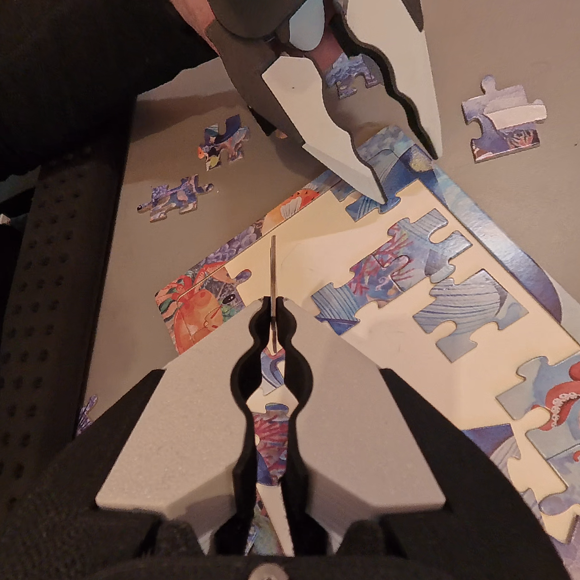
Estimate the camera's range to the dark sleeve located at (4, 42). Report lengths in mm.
Roughly 298 mm.
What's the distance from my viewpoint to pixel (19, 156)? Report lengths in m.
Roughly 0.352 m.
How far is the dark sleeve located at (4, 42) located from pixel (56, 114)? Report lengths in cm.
Roughly 5.2 cm.
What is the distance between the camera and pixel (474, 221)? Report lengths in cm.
Roughly 22.8 cm.
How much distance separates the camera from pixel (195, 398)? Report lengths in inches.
Roughly 3.2 in.
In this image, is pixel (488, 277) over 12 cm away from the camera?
Yes.
